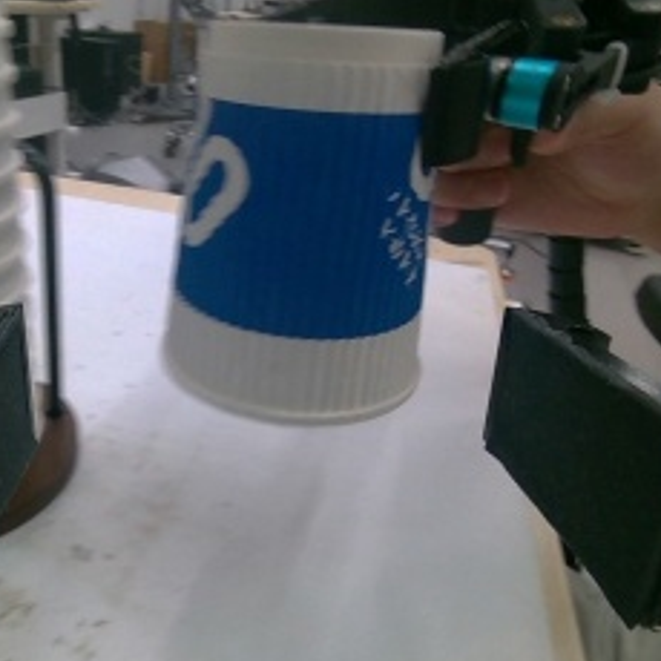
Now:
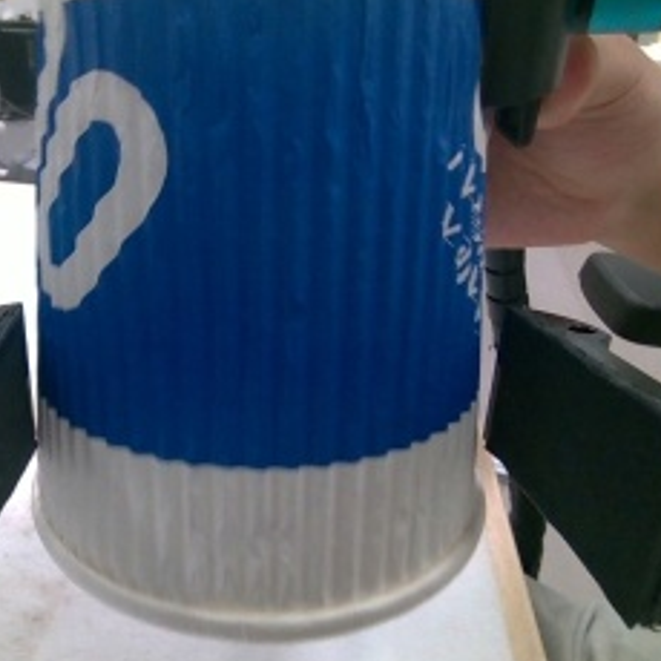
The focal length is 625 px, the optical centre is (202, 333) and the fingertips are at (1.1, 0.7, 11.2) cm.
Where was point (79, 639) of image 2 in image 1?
[181, 547]
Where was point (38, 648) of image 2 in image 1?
[150, 549]
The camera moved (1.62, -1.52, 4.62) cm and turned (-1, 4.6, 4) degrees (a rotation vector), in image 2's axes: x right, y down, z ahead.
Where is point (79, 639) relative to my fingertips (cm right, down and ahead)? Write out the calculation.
Match in image 1: (181, 547)
Lens distortion: small
With the camera's turn undone = (181, 547) rotated by (1, -4.6, -4) degrees = (145, 539)
Parallax in y = 539 - 639 = -100 px
Pixels from centre = 539 - 333 = 206 px
Depth = (focal length * move down - pixels from centre * move ahead) / parallax = (625 * (-1.52) - 206 * 4.62) / (-100) = (-950 - 951.72) / (-100) = -1901.72 / (-100) = 19.0 cm
Right of the camera = (x - centre x) * depth / focal length = (79 - 202) * 19.0 / 625 = -3.7 cm
Down from the camera = (y - centre y) * depth / focal length = (639 - 333) * 19.0 / 625 = 9.3 cm
From the fingertips = (right, down, depth) - fingertips = (-3.7, 9.3, 19.0) - (1.1, 0.7, 11.2) = (-4.8, 8.6, 7.8) cm
Is that point where the fingertips would close? no
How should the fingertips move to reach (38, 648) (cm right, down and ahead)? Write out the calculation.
Match in image 1: (150, 549)
Lens distortion: small
With the camera's turn undone = (150, 549) rotated by (1, -4.6, -4) degrees = (114, 544)
Parallax in y = 544 - 648 = -104 px
Pixels from centre = 544 - 333 = 211 px
Depth = (focal length * move down - pixels from centre * move ahead) / parallax = (625 * (-1.52) - 211 * 4.62) / (-104) = (-950 - 974.82) / (-104) = -1924.82 / (-104) = 18.5 cm
Right of the camera = (x - centre x) * depth / focal length = (38 - 202) * 18.5 / 625 = -4.9 cm
Down from the camera = (y - centre y) * depth / focal length = (648 - 333) * 18.5 / 625 = 9.3 cm
From the fingertips = (right, down, depth) - fingertips = (-4.9, 9.3, 18.5) - (1.1, 0.7, 11.2) = (-6.0, 8.6, 7.3) cm
Is that point where the fingertips would close? no
